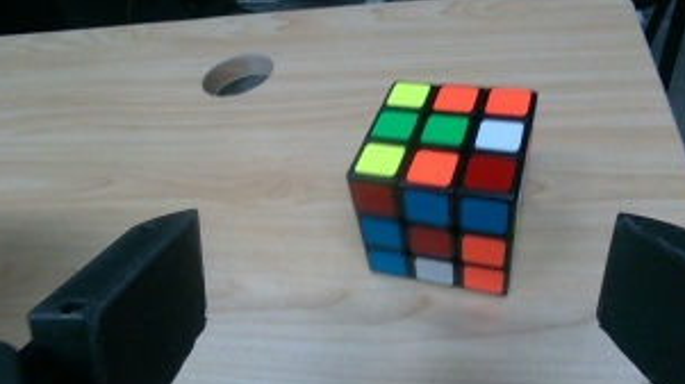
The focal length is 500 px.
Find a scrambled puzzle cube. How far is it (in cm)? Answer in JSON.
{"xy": [435, 176], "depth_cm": 15.8}
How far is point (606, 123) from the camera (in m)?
0.239
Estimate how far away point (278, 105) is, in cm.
30.0
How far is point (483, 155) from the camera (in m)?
0.160
